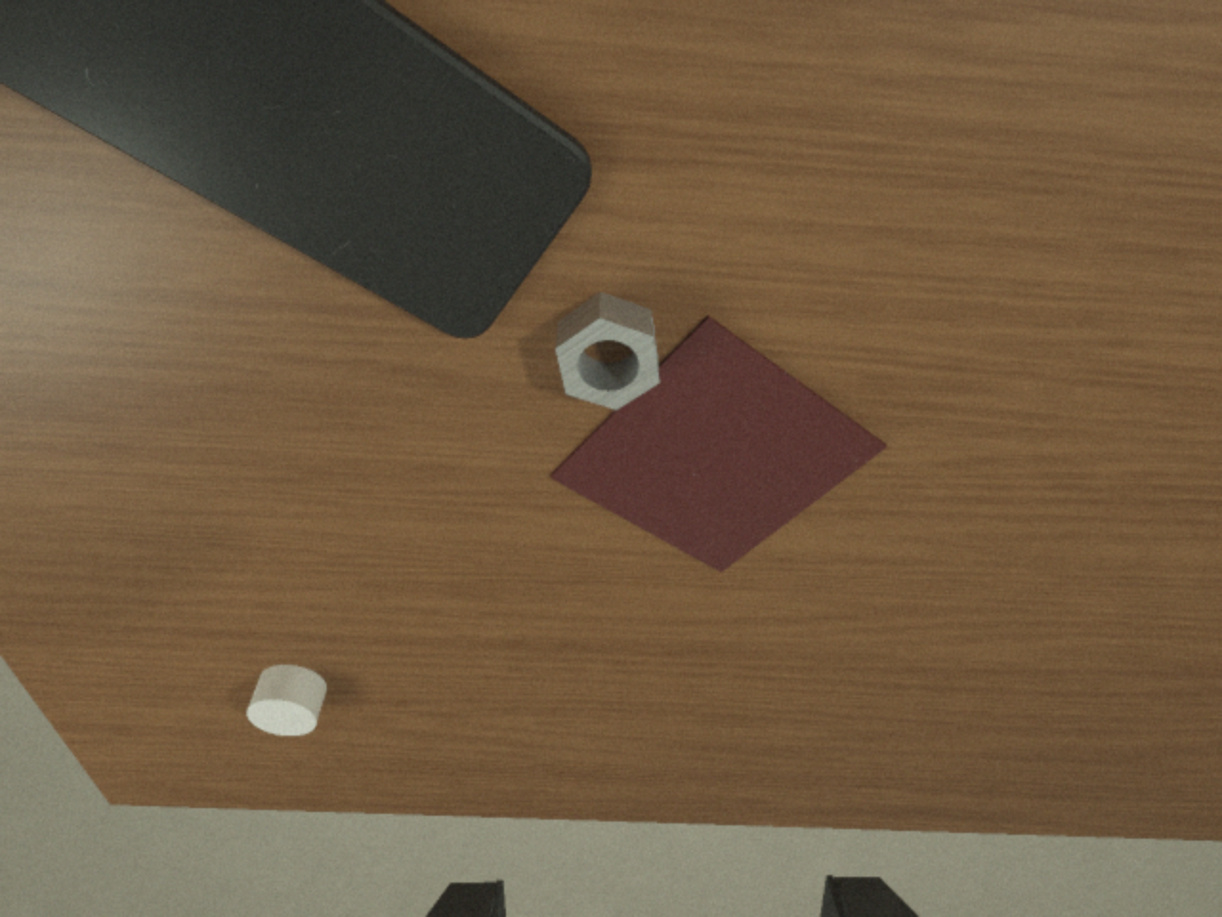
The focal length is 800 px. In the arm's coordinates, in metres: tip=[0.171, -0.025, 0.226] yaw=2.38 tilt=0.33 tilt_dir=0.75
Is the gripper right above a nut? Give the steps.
Nut: at (600, 375)
Spot straight below the gripper: (636, 282)
Offset right in the image ≈ -0.012 m
Offset up in the image ≈ -0.032 m
Image right, in the arm's axes = (cos(yaw), sin(yaw)) = (cos(2.38), sin(2.38)) = (-0.724, 0.690)
Image up, in the arm's axes = (-sin(yaw), cos(yaw)) = (-0.690, -0.724)
Move = offset right × image right + offset up × image up = -0.012 × (-0.724, 0.690) + (-0.032) × (-0.690, -0.724) = (0.031, 0.015) m
Target = tip + move = (0.171, -0.025) + (0.031, 0.015) = (0.202, -0.010) m
Length of the move = √(0.031² + 0.015²) = 0.034 m
Lined up (within 0.02 m)? 0.034 ≥ 0.02, so no
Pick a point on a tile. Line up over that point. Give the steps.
Tile: at (716, 449)
Spot straight below the gripper: (636, 282)
Offset right in the image ≈ 0.032 m
Offset up in the image ≈ -0.070 m
Image right, in the arm's axes = (cos(yaw), sin(yaw)) = (cos(2.38), sin(2.38)) = (-0.724, 0.690)
Image up, in the arm's axes = (-sin(yaw), cos(yaw)) = (-0.690, -0.724)
Move = offset right × image right + offset up × image up = 0.032 × (-0.724, 0.690) + (-0.070) × (-0.690, -0.724) = (0.025, 0.073) m
Target = tip + move = (0.171, -0.025) + (0.025, 0.073) = (0.196, 0.048) m
Length of the move = √(0.025² + 0.073²) = 0.077 m
Lined up already (within 0.02 m)? 0.077 ≥ 0.02, so no
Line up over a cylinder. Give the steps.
Cylinder: at (287, 700)
Spot straight below the gripper: (636, 282)
Offset right in the image ≈ -0.166 m
Offset up in the image ≈ -0.220 m
Image right, in the arm's axes = (cos(yaw), sin(yaw)) = (cos(2.38), sin(2.38)) = (-0.724, 0.690)
Image up, in the arm's axes = (-sin(yaw), cos(yaw)) = (-0.690, -0.724)
Move = offset right × image right + offset up × image up = -0.166 × (-0.724, 0.690) + (-0.220) × (-0.690, -0.724) = (0.272, 0.045) m
Target = tip + move = (0.171, -0.025) + (0.272, 0.045) = (0.443, 0.020) m
Length of the move = √(0.272² + 0.045²) = 0.276 m
Lined up already (within 0.02 m)? 0.276 ≥ 0.02, so no
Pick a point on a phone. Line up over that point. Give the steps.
Phone: at (317, 134)
Spot straight below the gripper: (636, 282)
Offset right in the image ≈ -0.091 m
Offset up in the image ≈ 0.050 m
Image right, in the arm's axes = (cos(yaw), sin(yaw)) = (cos(2.38), sin(2.38)) = (-0.724, 0.690)
Image up, in the arm's axes = (-sin(yaw), cos(yaw)) = (-0.690, -0.724)
Move = offset right × image right + offset up × image up = -0.091 × (-0.724, 0.690) + 0.050 × (-0.690, -0.724) = (0.031, -0.099) m
Target = tip + move = (0.171, -0.025) + (0.031, -0.099) = (0.202, -0.124) m
Length of the move = √(0.031² + (-0.099)²) = 0.104 m
Lined up already (within 0.02 m)? 0.104 ≥ 0.02, so no
